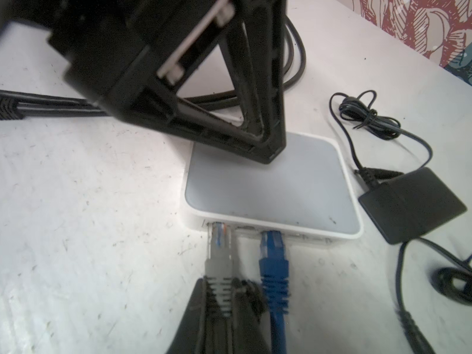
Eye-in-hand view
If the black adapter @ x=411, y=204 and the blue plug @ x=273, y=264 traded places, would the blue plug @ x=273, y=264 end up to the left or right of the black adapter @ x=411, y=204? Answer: right
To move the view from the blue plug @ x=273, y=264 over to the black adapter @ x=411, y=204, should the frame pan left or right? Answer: right
